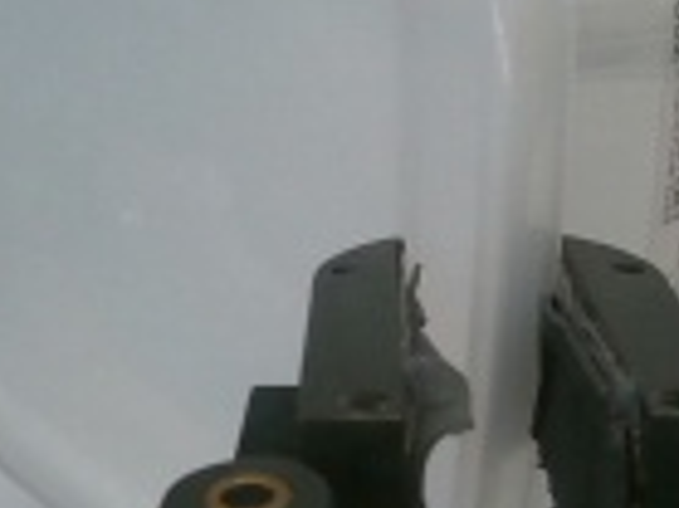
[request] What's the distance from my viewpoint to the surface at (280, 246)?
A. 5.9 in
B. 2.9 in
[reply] A
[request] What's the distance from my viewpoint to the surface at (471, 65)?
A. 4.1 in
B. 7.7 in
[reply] A
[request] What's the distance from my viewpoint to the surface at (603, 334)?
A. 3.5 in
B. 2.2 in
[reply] A
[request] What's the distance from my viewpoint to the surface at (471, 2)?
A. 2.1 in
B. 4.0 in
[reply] B
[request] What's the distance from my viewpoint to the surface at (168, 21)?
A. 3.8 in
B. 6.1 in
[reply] B
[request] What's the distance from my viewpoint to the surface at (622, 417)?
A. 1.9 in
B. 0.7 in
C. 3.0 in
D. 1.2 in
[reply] C
